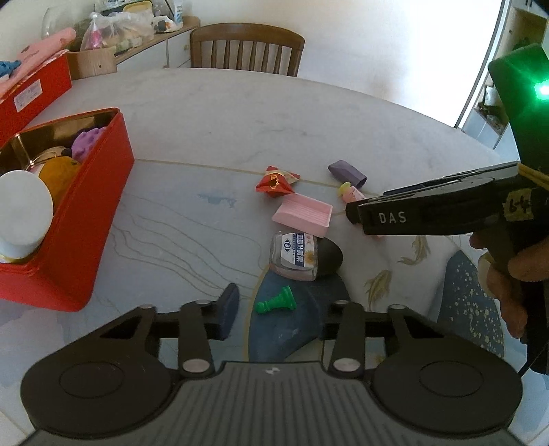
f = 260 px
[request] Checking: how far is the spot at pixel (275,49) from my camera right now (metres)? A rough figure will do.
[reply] about 0.84 metres
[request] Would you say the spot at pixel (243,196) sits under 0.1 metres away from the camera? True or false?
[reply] false
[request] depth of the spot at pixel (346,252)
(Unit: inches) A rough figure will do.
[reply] about 8 inches
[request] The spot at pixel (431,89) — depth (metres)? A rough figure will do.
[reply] about 0.90 metres
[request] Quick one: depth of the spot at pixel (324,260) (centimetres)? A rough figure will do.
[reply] about 18 centimetres
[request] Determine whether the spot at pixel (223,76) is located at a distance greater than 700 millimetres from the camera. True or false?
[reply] false
